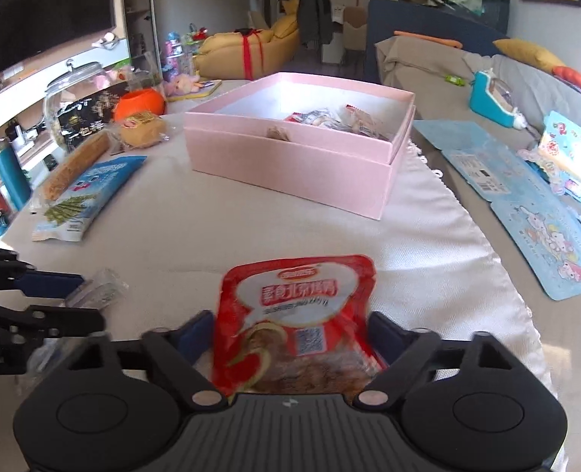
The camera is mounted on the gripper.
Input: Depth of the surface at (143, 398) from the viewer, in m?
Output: 0.050 m or so.
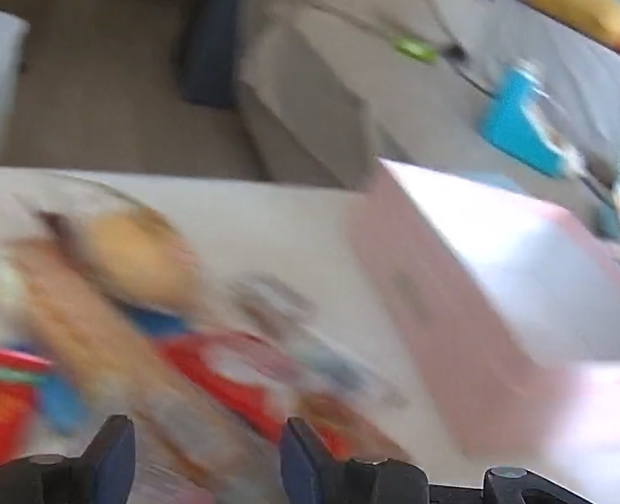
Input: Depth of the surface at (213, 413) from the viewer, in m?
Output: 0.221 m or so.
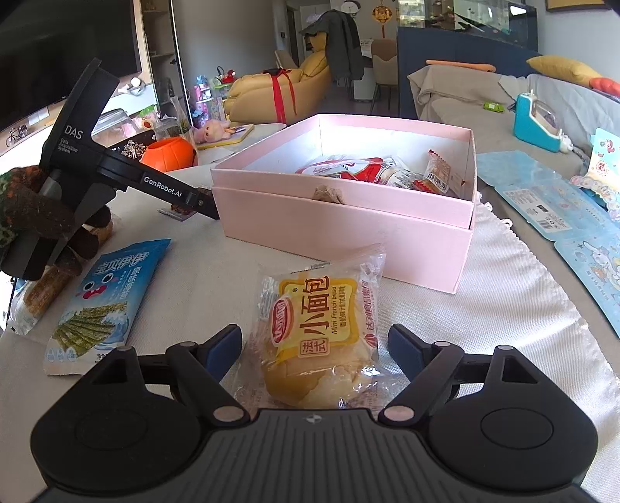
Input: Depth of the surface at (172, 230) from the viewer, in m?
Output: 0.280 m or so.
